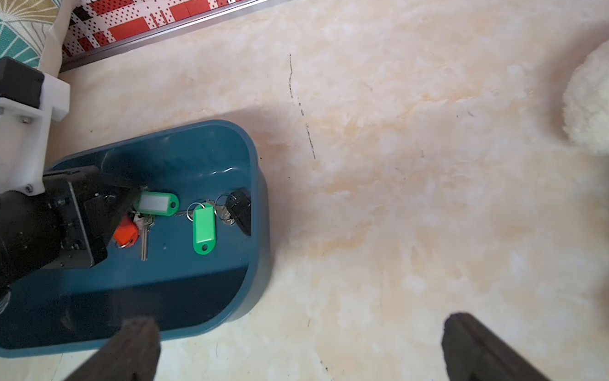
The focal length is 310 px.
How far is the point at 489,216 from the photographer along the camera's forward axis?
0.857 feet

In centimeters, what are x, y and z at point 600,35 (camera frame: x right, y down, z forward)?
(29.0, -14.3, 29.8)

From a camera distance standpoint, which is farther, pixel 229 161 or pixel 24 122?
pixel 229 161

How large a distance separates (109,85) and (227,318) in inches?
15.63

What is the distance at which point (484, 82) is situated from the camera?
0.307 meters

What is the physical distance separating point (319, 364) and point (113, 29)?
22.58 inches

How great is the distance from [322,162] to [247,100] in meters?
0.129

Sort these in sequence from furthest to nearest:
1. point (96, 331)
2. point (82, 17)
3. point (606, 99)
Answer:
point (82, 17) → point (96, 331) → point (606, 99)

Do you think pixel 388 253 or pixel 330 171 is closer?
pixel 388 253

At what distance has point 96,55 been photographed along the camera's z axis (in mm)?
500

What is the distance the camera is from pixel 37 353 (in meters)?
0.237

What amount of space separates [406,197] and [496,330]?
0.363 feet

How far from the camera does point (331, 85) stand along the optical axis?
1.142 ft

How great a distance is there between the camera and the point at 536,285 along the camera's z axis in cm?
23.7

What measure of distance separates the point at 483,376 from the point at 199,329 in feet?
0.571

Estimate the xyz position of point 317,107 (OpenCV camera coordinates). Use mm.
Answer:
(14, -87, 340)

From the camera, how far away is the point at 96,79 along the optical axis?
45.1 cm

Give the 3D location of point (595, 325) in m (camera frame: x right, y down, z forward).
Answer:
(0.198, 0.085, 0.222)

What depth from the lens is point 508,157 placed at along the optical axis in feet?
0.903

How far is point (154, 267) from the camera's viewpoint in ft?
1.015

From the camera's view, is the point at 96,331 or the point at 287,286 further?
the point at 96,331

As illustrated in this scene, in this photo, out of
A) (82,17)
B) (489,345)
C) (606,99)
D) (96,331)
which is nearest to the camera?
(489,345)
